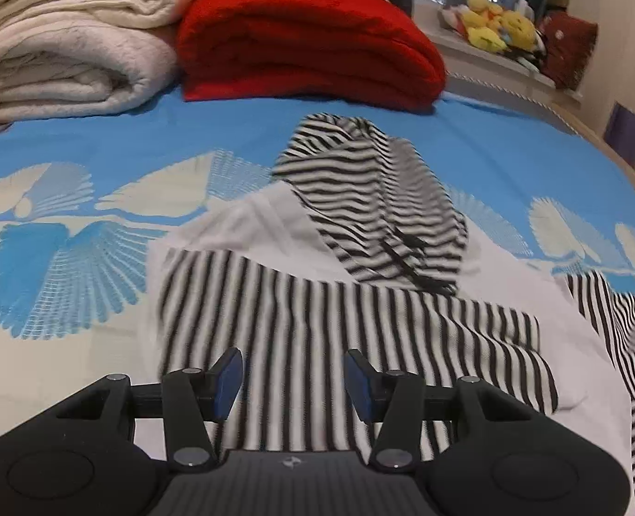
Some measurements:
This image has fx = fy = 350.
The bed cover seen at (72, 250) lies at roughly 12 inches from the camera.
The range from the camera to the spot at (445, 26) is 59 inches.
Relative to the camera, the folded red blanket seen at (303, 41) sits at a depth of 22 inches.
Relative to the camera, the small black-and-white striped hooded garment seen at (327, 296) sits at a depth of 12 inches.
